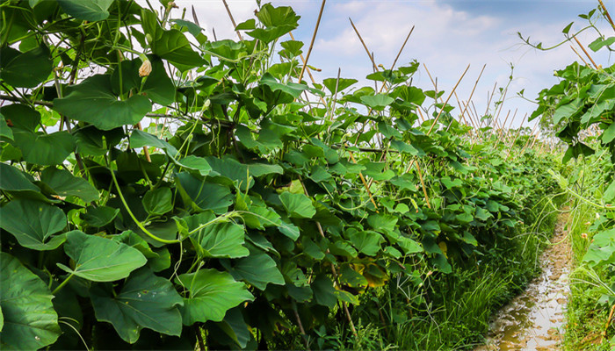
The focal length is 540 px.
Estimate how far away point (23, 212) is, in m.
1.487
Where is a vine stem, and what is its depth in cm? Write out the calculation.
Position in the image: (132, 214)
Edge pixels: (104, 158), (165, 243)
Size in pixels = √((165 − 104)² + (243 − 158)²) = 105 px
Physical size ≈ 30.7 cm
Depth = focal length × physical size / size in pixels = 540 × 30.7 / 105 = 157.9 cm
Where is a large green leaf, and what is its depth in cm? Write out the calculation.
Position in the image: (101, 104)
Edge pixels: (54, 100), (148, 111)
Size in pixels = √((148 − 54)² + (111 − 100)²) = 95 px
Physical size ≈ 28.7 cm
Depth = focal length × physical size / size in pixels = 540 × 28.7 / 95 = 163.1 cm
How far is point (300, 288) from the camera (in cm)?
219.9
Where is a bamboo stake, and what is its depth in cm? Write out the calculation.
Position in the image: (332, 265)
Edge pixels: (300, 177), (355, 335)
Size in pixels = √((355 − 300)² + (335 − 177)²) = 167 px
Physical size ≈ 76.1 cm
Depth = focal length × physical size / size in pixels = 540 × 76.1 / 167 = 246.1 cm
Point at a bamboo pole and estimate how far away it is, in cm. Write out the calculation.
Position in the image: (364, 45)
Edge pixels: (349, 17), (377, 69)
Size in pixels = √((377 − 349)² + (69 − 17)²) = 59 px
Physical size ≈ 36.0 cm
Depth = focal length × physical size / size in pixels = 540 × 36.0 / 59 = 329.5 cm
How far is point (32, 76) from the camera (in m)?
1.614
